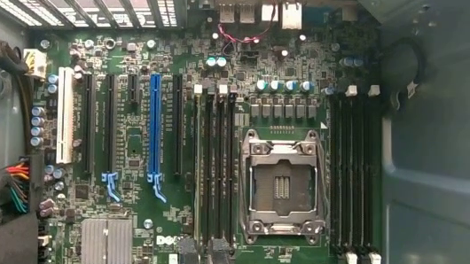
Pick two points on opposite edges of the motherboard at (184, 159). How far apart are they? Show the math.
True span ≈ 30.7 cm
Edges: (45, 161), (380, 157)
Apparent span = √((380 - 45)² + (161 - 157)²) = 335 px
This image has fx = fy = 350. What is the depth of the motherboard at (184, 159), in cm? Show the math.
Depth = focal length × true span / apparent span = 350 × 30.7 / 335 = 32.1 cm
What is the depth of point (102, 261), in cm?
31.2
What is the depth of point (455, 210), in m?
0.231
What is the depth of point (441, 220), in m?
0.245
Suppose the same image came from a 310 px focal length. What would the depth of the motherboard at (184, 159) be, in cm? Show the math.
Depth = focal length × true span / apparent span = 310 × 30.7 / 335 = 28.4 cm
